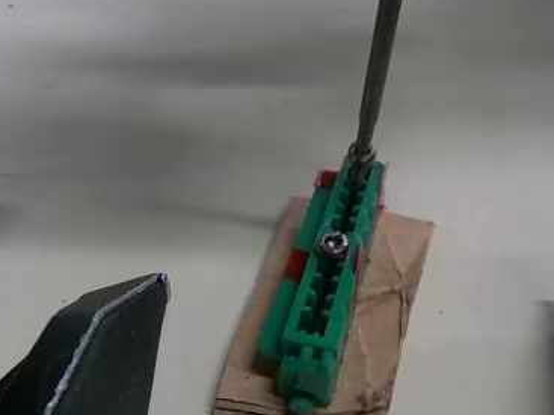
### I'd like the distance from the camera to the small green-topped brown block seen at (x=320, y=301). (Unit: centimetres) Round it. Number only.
10

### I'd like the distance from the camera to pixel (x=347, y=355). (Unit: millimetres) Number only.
99

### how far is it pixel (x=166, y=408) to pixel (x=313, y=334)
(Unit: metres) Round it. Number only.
0.03

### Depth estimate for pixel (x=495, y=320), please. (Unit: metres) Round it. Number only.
0.10

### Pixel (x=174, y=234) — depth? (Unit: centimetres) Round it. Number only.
13

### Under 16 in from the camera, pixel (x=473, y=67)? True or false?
true

